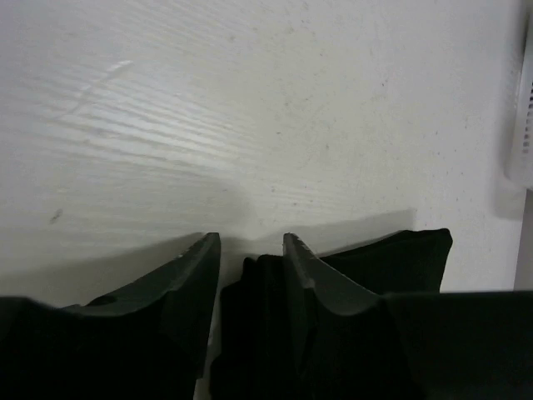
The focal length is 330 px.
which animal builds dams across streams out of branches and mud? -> beavers build dams out of branches and mud.
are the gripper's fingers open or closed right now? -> they're open, with a gap between the two tips.
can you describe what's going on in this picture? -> a dark gripper is reaching in from the bottom over a pale, lightly grained surface. a piece of black fabric lies at and beyond its fingertips, and part of a white object shows at the right edge. the lighting is fairly dim.
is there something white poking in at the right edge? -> yes, part of a white object
